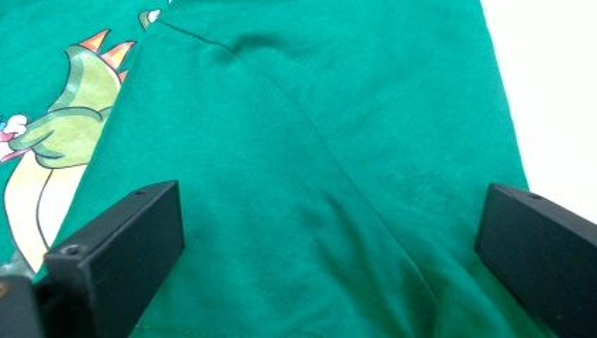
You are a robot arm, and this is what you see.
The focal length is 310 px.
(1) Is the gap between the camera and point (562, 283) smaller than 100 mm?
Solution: Yes.
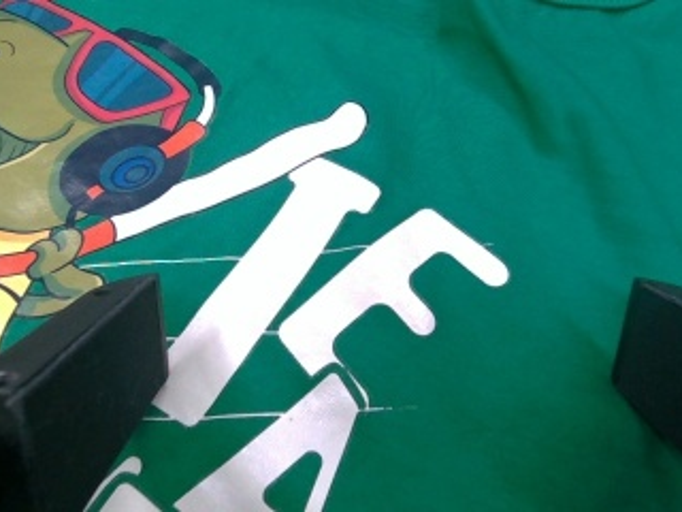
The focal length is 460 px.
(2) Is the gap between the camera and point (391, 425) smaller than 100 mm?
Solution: Yes.
